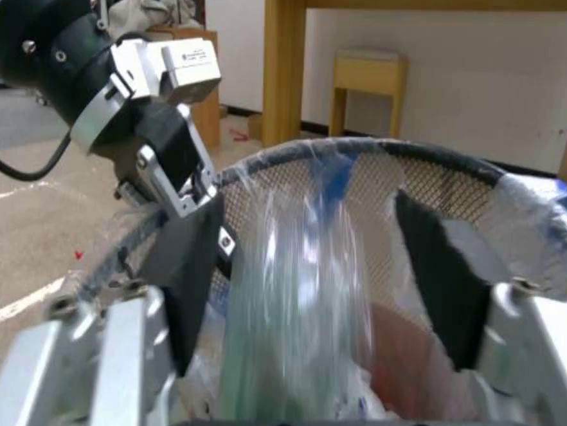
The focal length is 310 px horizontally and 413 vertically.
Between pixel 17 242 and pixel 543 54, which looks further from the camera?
pixel 543 54

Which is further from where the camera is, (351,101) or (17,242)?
(351,101)

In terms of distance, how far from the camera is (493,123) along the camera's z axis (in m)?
1.477

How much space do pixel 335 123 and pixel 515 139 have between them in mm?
857

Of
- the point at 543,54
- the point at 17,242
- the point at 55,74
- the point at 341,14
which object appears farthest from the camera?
the point at 341,14

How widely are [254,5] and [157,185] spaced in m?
2.220

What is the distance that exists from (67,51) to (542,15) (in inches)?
69.85

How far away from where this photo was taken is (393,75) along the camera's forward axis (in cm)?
147.1

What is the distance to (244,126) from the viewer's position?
2.129 m

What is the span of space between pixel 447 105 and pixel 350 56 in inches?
20.92

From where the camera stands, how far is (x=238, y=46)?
7.456ft

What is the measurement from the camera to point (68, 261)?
78.3 cm

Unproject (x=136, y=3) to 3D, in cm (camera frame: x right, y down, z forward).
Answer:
(-62.4, -66.9, 133.7)

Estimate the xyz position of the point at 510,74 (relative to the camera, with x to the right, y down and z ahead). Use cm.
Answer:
(104.7, -48.0, 141.1)

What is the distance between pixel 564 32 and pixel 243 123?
5.634ft

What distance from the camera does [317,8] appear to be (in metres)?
1.773

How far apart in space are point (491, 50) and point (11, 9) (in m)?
1.755

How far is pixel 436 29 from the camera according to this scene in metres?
1.523

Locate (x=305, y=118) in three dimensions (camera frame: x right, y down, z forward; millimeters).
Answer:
(149, -460, 2037)

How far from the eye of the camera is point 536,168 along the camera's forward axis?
4.689 feet

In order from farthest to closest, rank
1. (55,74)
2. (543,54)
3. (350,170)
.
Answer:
(543,54) → (350,170) → (55,74)

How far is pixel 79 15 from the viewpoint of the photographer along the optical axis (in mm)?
173

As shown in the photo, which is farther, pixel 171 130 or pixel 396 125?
pixel 396 125
